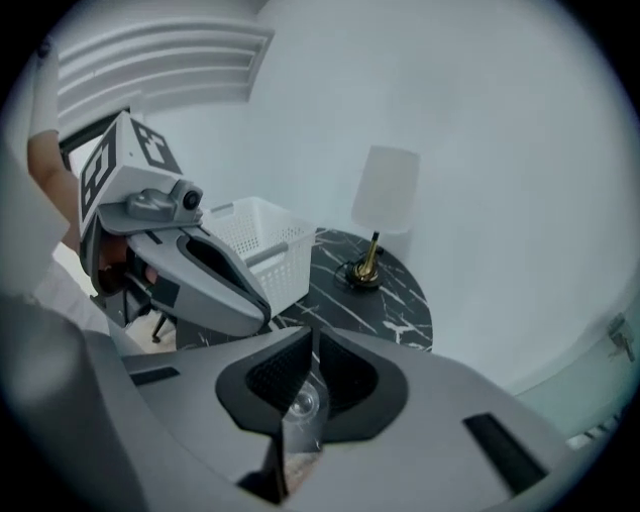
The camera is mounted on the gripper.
* **the black marble table at x=369, y=311 camera range (inches):** 15.8
* **point x=322, y=114 distance to camera (inches):** 22.7
* **point x=228, y=184 camera depth (inches):** 47.6
